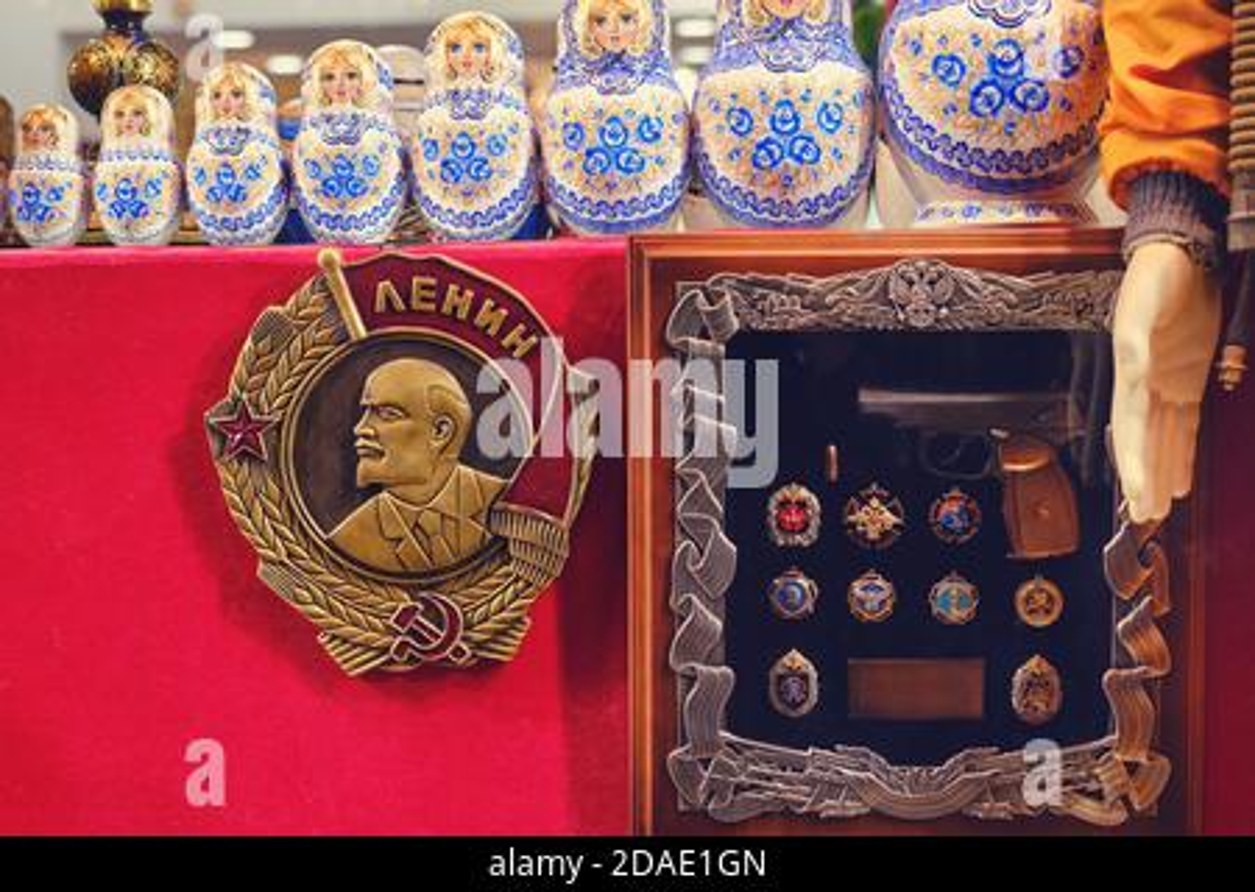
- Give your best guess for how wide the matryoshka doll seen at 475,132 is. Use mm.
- Maybe 84 mm.
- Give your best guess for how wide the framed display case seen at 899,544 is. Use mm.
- Maybe 444 mm.
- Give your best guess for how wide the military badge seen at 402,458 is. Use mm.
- Maybe 269 mm.
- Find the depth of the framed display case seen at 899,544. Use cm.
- The depth is 162.0 cm.
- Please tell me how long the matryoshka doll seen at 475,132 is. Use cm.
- Approximately 16.7 cm.
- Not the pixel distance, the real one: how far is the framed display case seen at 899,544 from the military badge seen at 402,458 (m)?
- That's roughly 0.358 m.
